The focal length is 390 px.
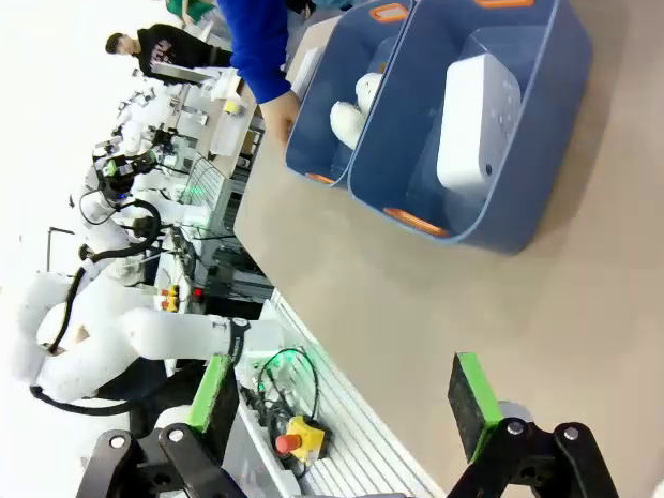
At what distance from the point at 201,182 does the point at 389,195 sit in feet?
6.280

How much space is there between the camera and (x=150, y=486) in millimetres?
85

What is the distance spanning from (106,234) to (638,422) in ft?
3.340

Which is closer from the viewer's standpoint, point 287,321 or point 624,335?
point 624,335

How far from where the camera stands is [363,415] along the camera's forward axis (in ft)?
2.224

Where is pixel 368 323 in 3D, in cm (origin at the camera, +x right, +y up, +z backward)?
(4.8, -9.7, -49.4)

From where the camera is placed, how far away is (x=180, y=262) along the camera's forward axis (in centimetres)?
211.0

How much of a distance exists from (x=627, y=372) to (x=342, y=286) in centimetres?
39.9

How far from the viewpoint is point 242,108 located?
5.625 feet

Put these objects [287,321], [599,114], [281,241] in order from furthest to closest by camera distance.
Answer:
1. [287,321]
2. [281,241]
3. [599,114]

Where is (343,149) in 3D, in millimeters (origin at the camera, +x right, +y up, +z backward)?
(18, 162, -619)

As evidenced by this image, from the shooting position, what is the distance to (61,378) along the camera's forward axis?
680 millimetres

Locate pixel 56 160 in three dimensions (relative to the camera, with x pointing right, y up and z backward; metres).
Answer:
(-3.424, 1.130, -3.891)

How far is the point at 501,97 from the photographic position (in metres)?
0.320

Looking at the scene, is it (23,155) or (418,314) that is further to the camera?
(23,155)

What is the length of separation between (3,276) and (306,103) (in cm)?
513.8

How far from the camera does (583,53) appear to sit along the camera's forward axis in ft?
0.904

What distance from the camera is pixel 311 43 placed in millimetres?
868

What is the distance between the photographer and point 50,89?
3.672 m

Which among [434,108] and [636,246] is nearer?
[636,246]

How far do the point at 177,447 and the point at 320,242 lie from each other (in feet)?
1.825

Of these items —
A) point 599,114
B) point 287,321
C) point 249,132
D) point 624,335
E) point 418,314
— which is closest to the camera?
point 624,335

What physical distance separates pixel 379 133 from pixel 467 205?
127 mm
